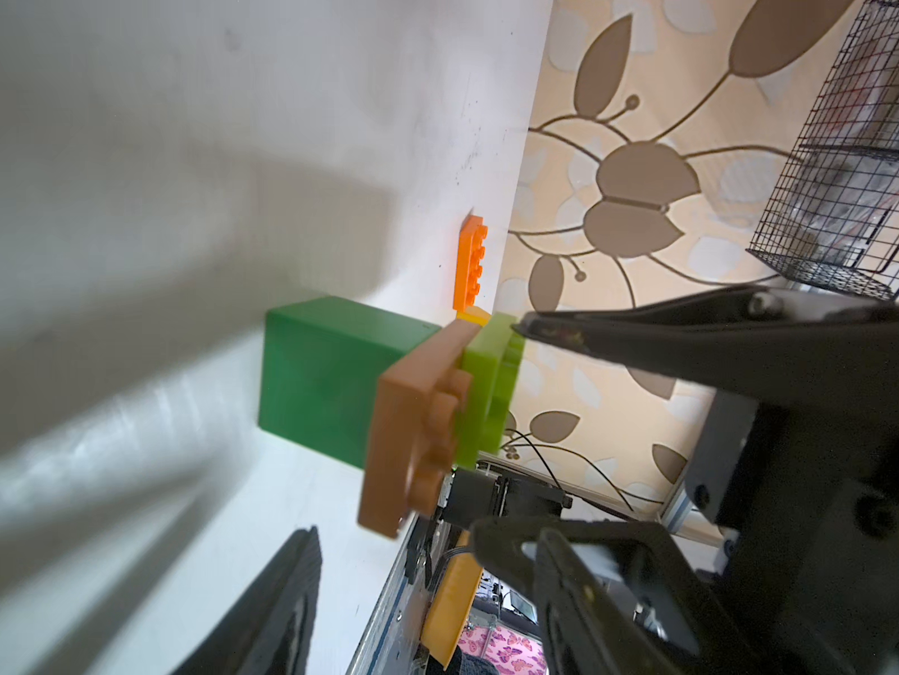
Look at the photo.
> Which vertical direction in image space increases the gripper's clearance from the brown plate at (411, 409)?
down
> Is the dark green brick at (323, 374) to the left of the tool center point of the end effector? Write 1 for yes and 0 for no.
1
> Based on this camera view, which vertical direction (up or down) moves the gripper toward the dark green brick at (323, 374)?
up
